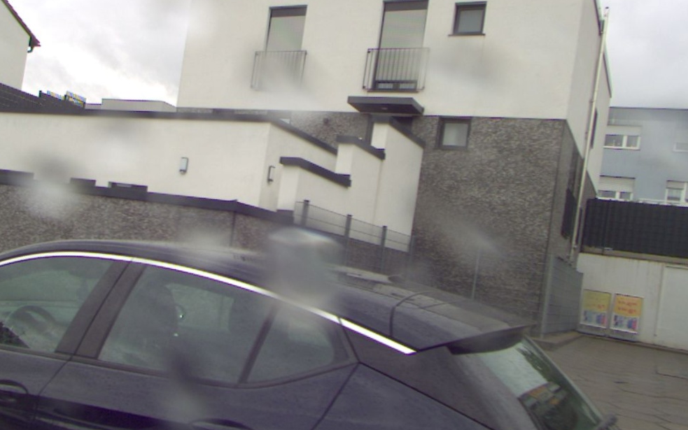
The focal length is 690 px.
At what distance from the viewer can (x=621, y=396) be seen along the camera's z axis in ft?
33.4

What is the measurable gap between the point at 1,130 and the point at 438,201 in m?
10.7

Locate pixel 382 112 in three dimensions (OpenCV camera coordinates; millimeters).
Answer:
(868, -2415, 17297)

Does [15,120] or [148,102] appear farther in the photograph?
[148,102]

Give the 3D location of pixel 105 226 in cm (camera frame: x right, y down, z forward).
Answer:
(-375, 18, 1047)

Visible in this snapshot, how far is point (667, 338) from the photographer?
21.7 meters

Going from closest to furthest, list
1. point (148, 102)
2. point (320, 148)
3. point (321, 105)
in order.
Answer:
point (320, 148) → point (321, 105) → point (148, 102)

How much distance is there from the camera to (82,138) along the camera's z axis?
48.7 ft

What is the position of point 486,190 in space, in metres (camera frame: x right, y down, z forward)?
(3.18, -0.53, 16.50)

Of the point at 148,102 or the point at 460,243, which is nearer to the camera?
the point at 460,243

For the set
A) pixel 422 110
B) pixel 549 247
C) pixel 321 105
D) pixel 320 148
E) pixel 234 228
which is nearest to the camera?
pixel 234 228

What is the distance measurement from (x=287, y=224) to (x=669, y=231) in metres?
15.2

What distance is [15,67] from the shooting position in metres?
30.0

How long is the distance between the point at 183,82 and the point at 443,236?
8886 millimetres

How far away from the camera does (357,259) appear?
546 inches

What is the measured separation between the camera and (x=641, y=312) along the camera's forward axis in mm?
21697

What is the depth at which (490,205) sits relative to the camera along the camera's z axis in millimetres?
16435

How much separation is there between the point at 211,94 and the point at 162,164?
619 centimetres

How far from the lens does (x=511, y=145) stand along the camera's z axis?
53.9ft

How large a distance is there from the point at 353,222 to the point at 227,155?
2.76m

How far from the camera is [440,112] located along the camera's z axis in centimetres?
1710

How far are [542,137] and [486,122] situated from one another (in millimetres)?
1300

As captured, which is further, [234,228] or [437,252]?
[437,252]
